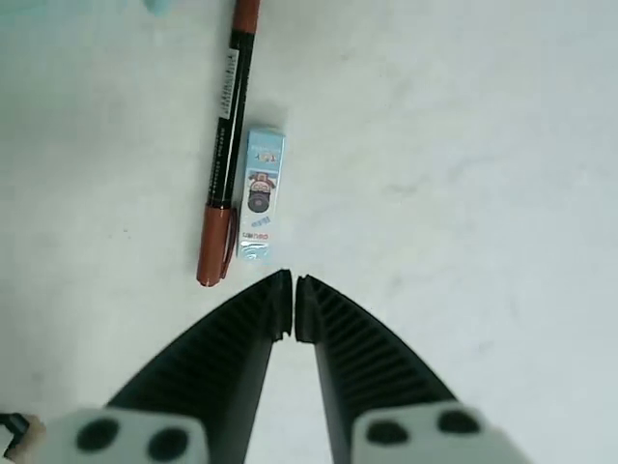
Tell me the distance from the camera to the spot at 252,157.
20.2cm

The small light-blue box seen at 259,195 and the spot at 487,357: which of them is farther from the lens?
the spot at 487,357

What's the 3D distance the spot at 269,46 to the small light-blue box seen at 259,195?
6.7cm

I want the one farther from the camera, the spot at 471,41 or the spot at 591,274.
the spot at 591,274

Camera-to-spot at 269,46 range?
19.4cm

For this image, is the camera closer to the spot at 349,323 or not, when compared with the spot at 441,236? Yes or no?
yes

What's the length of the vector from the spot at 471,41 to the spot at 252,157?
11.5cm

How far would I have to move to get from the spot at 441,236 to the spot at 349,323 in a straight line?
13.3cm

